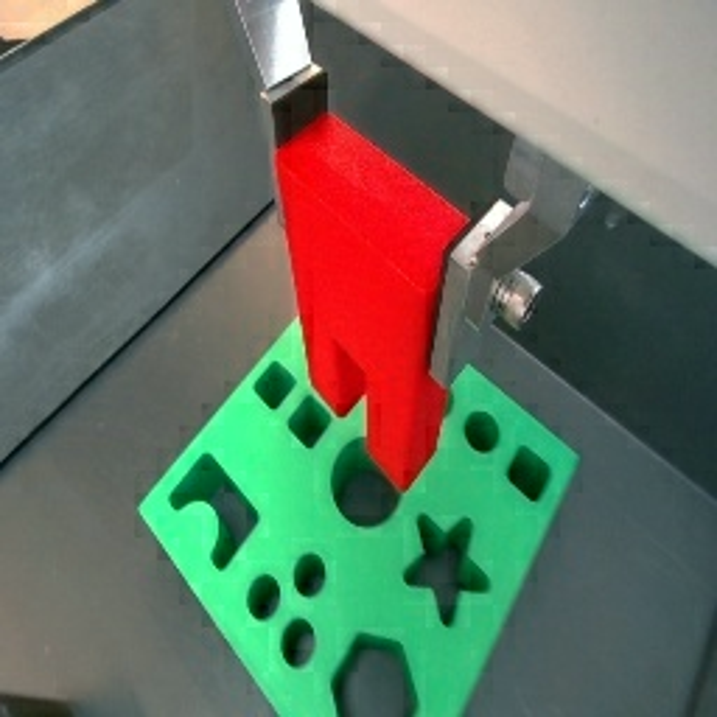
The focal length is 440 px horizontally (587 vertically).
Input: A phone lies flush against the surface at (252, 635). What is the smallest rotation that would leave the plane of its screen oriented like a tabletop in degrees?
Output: 1°
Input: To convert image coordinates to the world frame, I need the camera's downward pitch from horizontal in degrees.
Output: 57°
